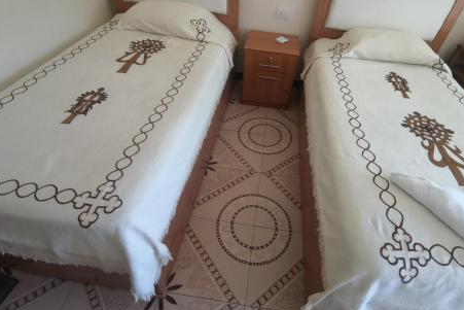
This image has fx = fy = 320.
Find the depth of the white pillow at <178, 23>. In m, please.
2.07 m
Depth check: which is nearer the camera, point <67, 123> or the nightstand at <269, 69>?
point <67, 123>
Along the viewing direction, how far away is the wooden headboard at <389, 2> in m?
2.14 m
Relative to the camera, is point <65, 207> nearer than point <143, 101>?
yes
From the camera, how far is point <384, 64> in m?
2.10 m
